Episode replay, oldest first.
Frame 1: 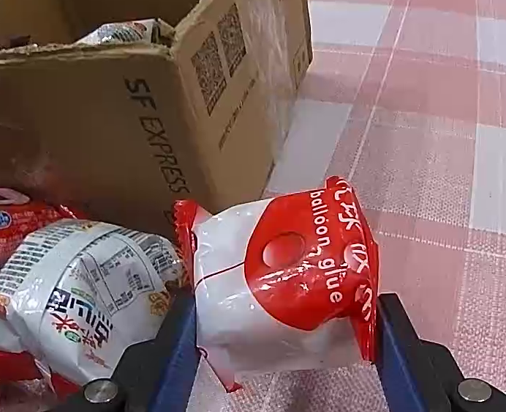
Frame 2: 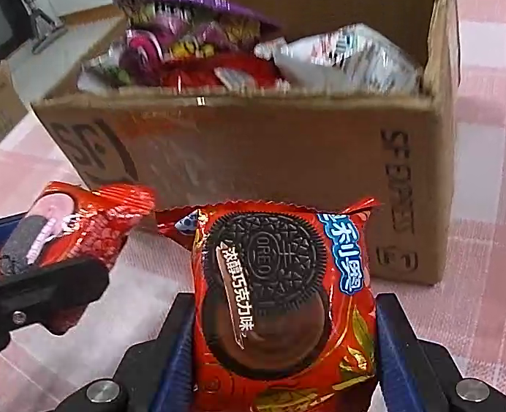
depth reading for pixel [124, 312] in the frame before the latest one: 0.150 m
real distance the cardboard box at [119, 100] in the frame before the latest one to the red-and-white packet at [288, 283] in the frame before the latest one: 0.078 m
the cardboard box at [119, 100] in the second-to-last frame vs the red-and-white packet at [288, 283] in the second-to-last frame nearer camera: the red-and-white packet
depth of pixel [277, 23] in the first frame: 0.198 m
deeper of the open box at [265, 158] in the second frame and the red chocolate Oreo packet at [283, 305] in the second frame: the open box
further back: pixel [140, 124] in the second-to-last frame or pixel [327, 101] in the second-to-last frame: pixel [327, 101] in the second-to-last frame
